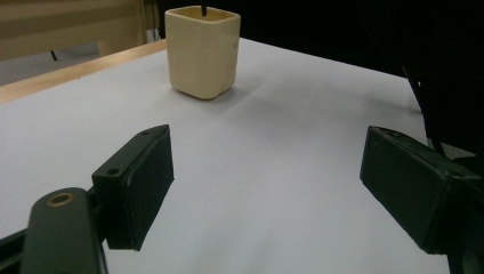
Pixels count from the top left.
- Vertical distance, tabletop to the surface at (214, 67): 5.2 cm
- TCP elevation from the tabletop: 11.2 cm
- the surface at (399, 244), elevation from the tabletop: 0.0 cm
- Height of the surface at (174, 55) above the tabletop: 5.8 cm
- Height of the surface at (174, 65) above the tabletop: 4.4 cm
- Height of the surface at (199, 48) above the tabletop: 7.6 cm
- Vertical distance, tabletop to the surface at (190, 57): 6.1 cm
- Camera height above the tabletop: 18.4 cm
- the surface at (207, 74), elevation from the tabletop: 4.2 cm
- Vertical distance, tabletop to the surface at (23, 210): 0.0 cm
